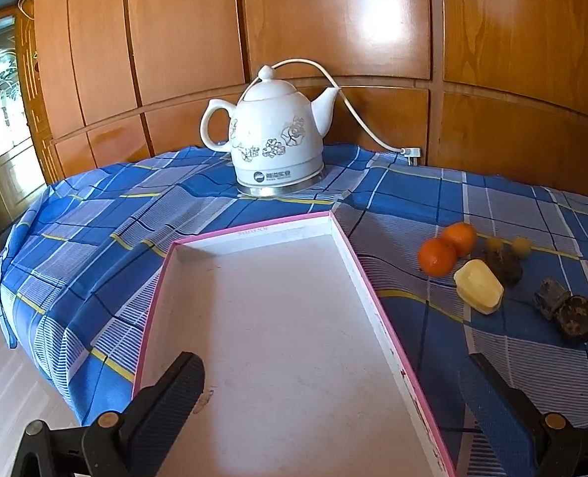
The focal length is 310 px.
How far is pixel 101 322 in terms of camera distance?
0.911 feet

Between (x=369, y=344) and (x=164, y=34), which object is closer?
(x=369, y=344)

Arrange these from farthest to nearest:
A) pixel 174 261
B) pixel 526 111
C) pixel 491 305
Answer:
1. pixel 526 111
2. pixel 174 261
3. pixel 491 305

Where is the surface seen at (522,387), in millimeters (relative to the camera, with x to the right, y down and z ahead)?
(167, 109, 159)

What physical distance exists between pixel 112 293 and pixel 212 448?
0.22 m

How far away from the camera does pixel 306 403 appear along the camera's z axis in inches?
7.35

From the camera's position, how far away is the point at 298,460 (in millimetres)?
153

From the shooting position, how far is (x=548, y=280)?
0.687ft

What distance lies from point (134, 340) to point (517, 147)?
0.66m

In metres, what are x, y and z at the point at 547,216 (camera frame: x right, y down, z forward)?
(0.386, -0.045, 0.351)

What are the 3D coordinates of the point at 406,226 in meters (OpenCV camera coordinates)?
(0.137, -0.016, 0.357)

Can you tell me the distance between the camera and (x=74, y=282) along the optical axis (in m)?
0.33

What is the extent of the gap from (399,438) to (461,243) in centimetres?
21.0

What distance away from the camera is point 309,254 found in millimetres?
325

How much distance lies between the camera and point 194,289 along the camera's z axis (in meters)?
0.30

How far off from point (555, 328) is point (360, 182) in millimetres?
355

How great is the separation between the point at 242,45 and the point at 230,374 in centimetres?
63.2

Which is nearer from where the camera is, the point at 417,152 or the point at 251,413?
the point at 251,413

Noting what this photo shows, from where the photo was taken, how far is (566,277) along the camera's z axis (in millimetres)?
247

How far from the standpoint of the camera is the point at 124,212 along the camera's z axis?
52.5cm

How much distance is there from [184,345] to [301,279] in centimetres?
12.7

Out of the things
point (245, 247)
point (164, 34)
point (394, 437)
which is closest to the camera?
point (394, 437)

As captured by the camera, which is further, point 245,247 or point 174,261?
point 245,247
